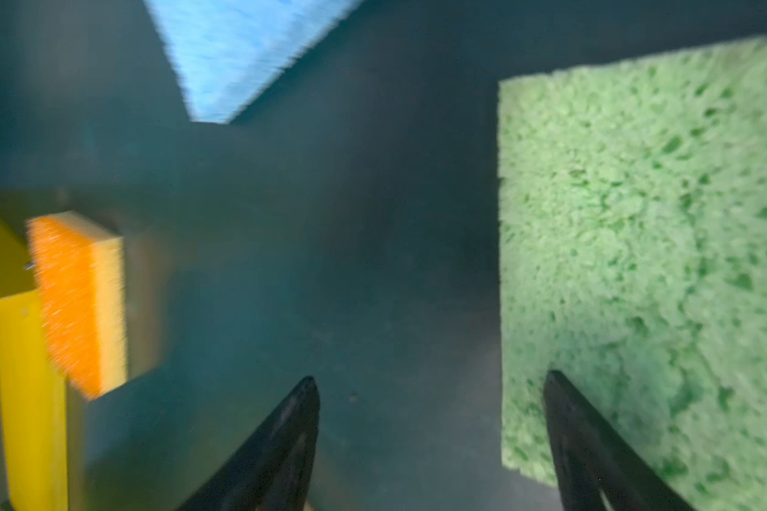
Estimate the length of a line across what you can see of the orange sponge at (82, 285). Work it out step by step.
True size ≈ 12.9 cm
Edge pixels: (70, 212), (102, 394)
Size in the image = sqrt((102 - 70)^2 + (394 - 212)^2) = 185 px
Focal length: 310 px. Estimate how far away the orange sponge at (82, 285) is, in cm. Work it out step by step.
Depth = focal length * true size / size in the image = 310 * 12.9 / 185 = 21.6 cm
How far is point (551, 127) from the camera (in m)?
0.090
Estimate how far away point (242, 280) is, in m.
0.169
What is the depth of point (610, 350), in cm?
8.6
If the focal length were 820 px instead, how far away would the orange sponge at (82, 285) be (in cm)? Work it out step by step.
Depth = focal length * true size / size in the image = 820 * 12.9 / 185 = 57.2 cm
